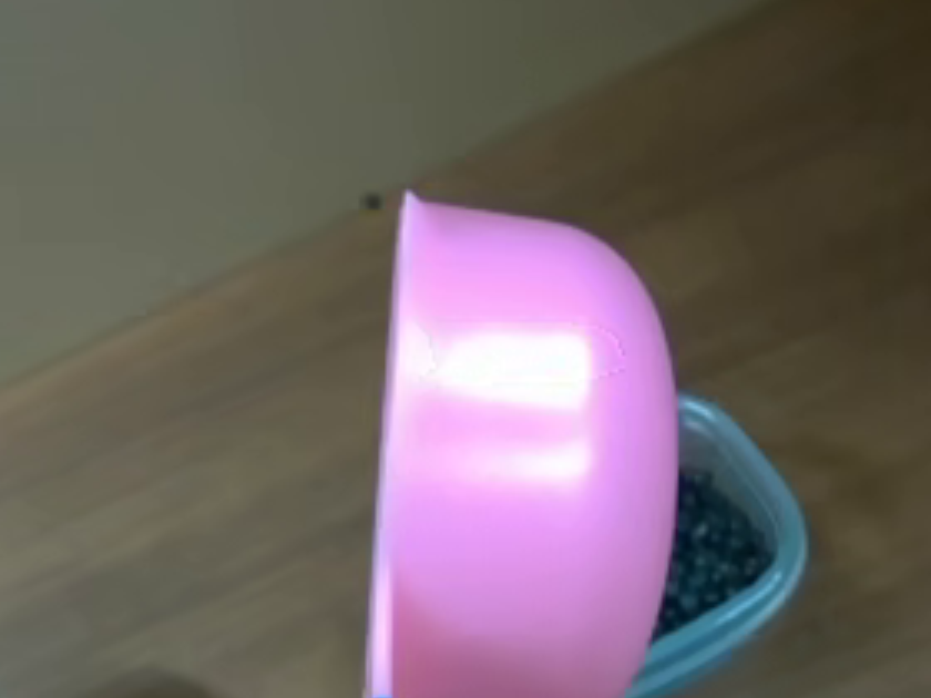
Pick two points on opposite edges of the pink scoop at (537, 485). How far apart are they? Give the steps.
Actual span ≈ 3.1 cm
Opposite edges: (380, 474), (672, 495)
Span in pixels = sqrt((672 - 380)^2 + (495 - 474)^2) = 293 px
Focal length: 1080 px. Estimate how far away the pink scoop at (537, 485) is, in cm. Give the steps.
Depth = focal length * actual span / span in pixels = 1080 * 3.1 / 293 = 11.4 cm
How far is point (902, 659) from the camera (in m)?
0.443
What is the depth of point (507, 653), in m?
0.110
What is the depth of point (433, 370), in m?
0.109
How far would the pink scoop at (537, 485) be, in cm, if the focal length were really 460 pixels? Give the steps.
Depth = focal length * actual span / span in pixels = 460 * 3.1 / 293 = 4.9 cm
